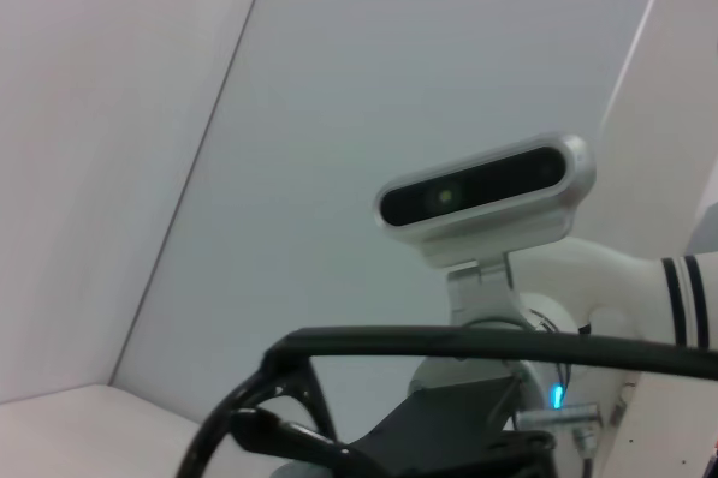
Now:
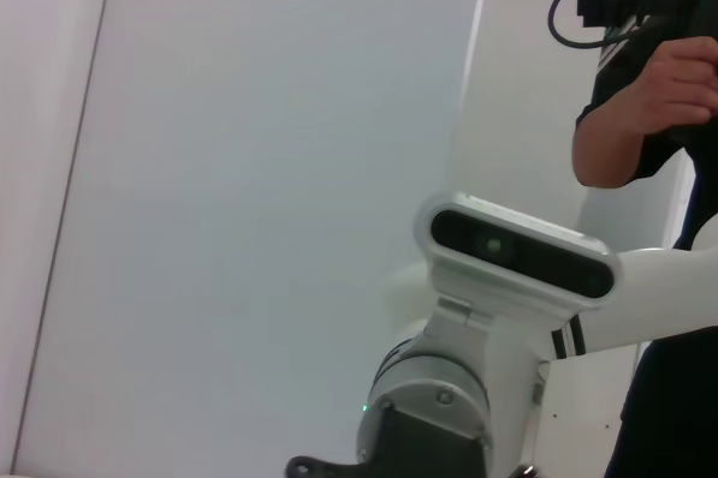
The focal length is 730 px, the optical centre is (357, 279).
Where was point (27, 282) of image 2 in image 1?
[156, 207]
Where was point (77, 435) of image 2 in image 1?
[176, 361]
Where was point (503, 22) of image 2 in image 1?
[651, 28]
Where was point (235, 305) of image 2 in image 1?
[346, 263]
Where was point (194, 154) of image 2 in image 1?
[332, 108]
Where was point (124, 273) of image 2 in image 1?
[246, 214]
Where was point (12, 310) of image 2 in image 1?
[139, 231]
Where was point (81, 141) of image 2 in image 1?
[227, 79]
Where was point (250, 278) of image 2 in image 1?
[366, 239]
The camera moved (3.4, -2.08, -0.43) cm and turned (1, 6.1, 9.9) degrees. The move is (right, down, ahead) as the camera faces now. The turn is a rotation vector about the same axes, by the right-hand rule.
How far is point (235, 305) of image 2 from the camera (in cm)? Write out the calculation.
In image 1: (346, 263)
Lens distortion: small
Corrected for the turn = (346, 263) rotated by (-1, -6.1, -9.9) degrees = (267, 285)
Shift in x = 267 - 235 = 32 px
Pixels from centre = 267 - 357 = -90 px
Depth = (focal length × move right - pixels from centre × move ahead) / shift = (730 × 3.4 - (-90) × (-0.43)) / 32 = (2482 - 38.7) / 32 = 2443.3 / 32 = 76.4 cm
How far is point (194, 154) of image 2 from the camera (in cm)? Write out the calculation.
In image 1: (332, 108)
Lens distortion: small
Corrected for the turn = (332, 108) rotated by (-1, -6.1, -9.9) degrees = (226, 133)
Shift in x = 226 - 194 = 32 px
Pixels from centre = 226 - 357 = -131 px
Depth = (focal length × move right - pixels from centre × move ahead) / shift = (730 × 3.4 - (-131) × (-0.43)) / 32 = (2482 - 56.33) / 32 = 2425.67 / 32 = 75.8 cm
